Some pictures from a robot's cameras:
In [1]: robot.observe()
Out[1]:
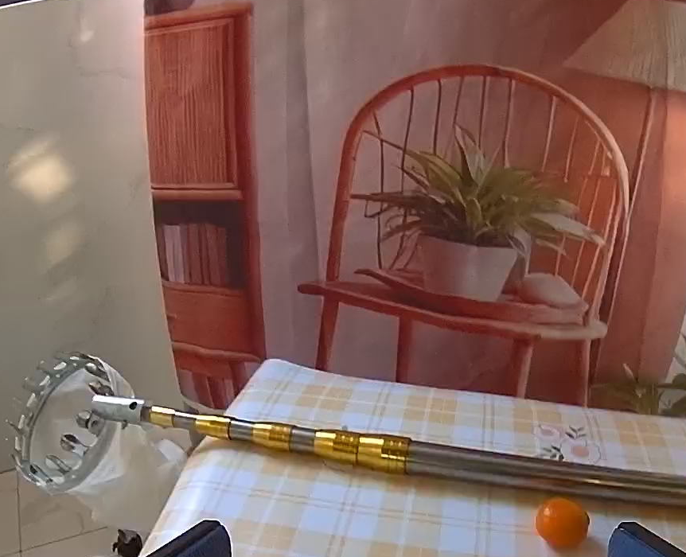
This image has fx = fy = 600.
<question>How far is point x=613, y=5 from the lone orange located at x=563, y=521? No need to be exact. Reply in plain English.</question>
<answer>Approximately 62 centimeters.</answer>
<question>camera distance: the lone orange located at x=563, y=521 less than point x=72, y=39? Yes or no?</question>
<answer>yes</answer>
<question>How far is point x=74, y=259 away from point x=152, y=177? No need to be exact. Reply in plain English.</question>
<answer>I'd say 33 centimeters.</answer>
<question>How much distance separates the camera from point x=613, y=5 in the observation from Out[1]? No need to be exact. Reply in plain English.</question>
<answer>Around 64 centimeters.</answer>
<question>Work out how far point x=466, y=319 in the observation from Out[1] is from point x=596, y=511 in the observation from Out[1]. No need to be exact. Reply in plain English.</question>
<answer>approx 47 centimeters</answer>
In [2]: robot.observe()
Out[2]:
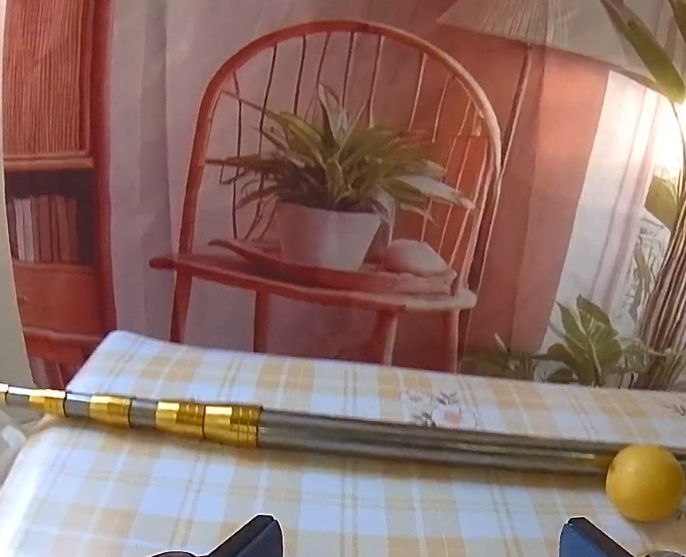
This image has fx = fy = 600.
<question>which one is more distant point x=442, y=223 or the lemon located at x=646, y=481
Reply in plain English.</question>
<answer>Point x=442, y=223.</answer>
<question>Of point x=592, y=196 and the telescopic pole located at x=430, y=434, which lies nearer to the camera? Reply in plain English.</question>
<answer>The telescopic pole located at x=430, y=434, I think.</answer>
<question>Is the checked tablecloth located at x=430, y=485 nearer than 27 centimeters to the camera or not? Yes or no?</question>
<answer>no</answer>
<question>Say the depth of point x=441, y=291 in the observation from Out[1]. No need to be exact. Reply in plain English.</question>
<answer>It's 86 centimeters away.</answer>
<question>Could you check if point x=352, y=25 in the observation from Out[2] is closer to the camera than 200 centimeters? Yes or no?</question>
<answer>yes</answer>
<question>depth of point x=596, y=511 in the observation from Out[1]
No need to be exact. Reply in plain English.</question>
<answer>It's about 41 centimeters away.</answer>
